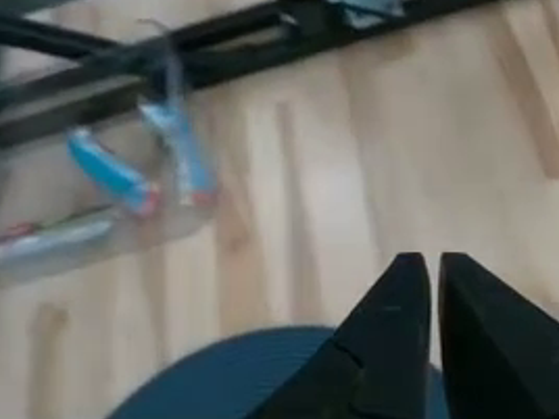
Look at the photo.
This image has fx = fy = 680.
Could you tell me how far apart point column 13, row 103 and point column 109, row 113 really are?
a: 0.171 meters
b: 0.101 meters
c: 0.491 meters
d: 0.290 meters
-> b: 0.101 meters
Which one is deeper in the image, point column 217, row 259 or point column 53, row 121?
a: point column 217, row 259
b: point column 53, row 121
-> b: point column 53, row 121
distance from camera to point column 13, row 107?
a: 0.725 meters
b: 1.056 meters
c: 0.341 meters
d: 0.497 meters
-> a: 0.725 meters
